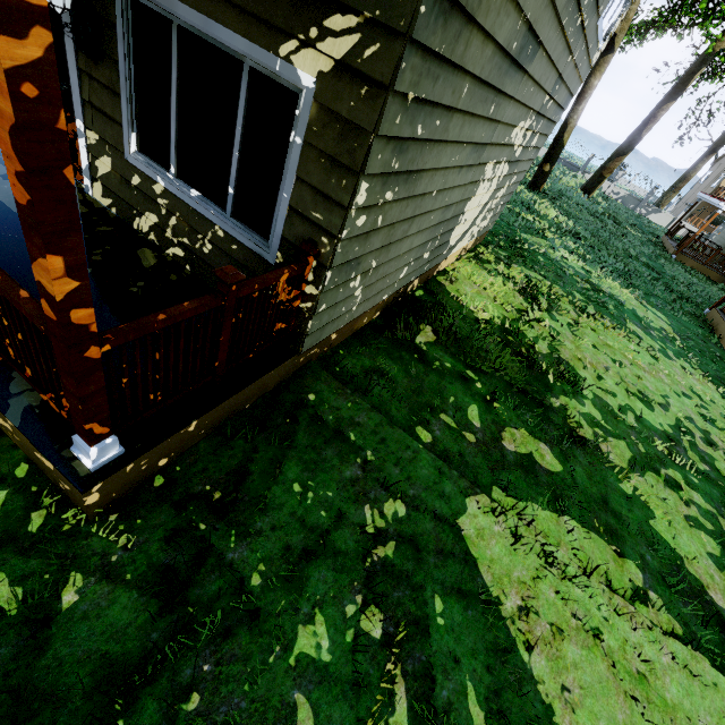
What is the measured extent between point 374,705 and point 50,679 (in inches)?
69.9

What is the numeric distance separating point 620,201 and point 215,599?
44.7 meters

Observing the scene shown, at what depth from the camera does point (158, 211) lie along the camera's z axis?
3730 mm

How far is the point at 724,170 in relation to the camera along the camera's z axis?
39469 millimetres

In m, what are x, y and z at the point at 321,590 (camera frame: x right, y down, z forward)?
(-0.29, 1.60, 2.54)

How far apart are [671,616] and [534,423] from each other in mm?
2228

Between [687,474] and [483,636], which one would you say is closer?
[483,636]

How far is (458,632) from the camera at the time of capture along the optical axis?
2.67 meters

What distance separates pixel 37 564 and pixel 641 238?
27343 mm

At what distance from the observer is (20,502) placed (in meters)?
2.30

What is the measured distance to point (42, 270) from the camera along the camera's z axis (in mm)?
1371

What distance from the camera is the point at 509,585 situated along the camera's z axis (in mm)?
3062

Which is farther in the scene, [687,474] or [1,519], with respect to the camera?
[687,474]

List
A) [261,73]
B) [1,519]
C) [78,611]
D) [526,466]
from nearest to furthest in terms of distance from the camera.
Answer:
[78,611] < [1,519] < [261,73] < [526,466]

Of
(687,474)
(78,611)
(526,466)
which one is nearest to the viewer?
(78,611)

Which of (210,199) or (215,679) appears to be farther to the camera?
(210,199)

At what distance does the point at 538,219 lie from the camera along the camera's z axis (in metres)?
14.0

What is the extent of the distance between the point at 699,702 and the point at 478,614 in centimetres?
200

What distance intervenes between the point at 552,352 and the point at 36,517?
7.02 metres

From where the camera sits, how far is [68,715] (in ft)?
5.90

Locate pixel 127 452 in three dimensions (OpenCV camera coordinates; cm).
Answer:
(-153, 59, 236)

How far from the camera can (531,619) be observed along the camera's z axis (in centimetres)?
293

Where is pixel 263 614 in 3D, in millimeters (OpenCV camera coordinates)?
(-639, 1626, 2338)
